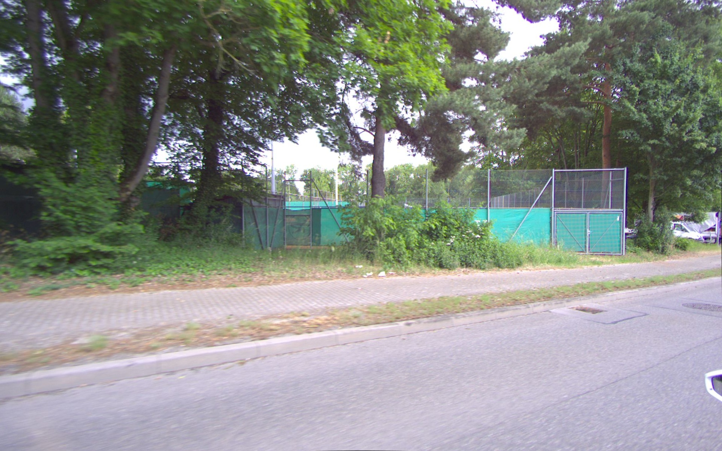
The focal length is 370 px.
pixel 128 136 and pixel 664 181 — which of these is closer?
pixel 128 136

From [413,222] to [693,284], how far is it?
7930 millimetres

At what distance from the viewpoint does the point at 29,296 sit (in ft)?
19.1

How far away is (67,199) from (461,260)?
993 cm

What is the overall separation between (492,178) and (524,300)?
167 ft

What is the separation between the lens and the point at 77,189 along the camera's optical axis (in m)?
7.34

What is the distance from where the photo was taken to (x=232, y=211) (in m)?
15.5

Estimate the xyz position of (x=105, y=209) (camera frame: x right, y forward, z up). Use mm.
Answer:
(-5201, 7461, 357)

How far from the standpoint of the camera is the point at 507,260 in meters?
11.8

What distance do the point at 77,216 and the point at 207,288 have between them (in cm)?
321

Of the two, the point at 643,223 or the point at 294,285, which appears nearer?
the point at 294,285

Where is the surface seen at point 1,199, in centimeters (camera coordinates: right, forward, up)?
(-905, 925, 70)

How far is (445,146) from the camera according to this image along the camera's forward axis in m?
12.8

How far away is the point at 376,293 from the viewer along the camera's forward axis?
23.3 feet

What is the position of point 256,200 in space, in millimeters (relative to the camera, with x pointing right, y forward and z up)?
(-4973, 17176, 1260)

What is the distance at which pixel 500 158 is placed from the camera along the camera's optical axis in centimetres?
5426

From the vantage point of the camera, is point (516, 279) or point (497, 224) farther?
point (497, 224)

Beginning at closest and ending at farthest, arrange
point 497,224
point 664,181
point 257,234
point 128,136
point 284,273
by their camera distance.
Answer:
point 284,273
point 128,136
point 257,234
point 497,224
point 664,181

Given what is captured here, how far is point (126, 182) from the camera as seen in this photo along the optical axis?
8.68 meters

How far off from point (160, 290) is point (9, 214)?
6279 mm

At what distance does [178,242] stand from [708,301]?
44.9ft

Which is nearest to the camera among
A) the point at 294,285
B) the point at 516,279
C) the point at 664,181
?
the point at 294,285

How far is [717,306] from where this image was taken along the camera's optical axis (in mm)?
7332
